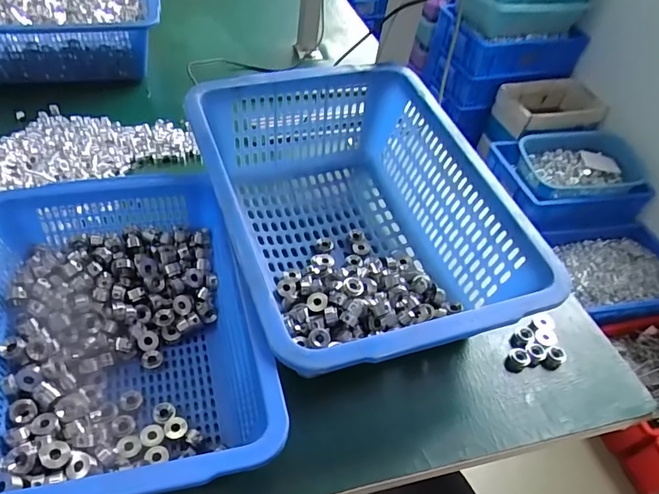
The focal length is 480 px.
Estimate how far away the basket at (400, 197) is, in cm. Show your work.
Edge pixels: (306, 68), (408, 355)
True size ~ 31.6 cm
Size in the image = sqrt((408 - 306)**2 + (355 - 68)**2) = 305 px
Distance from the camera = focal length * true size / size in the image = 480 * 31.6 / 305 = 49.7 cm
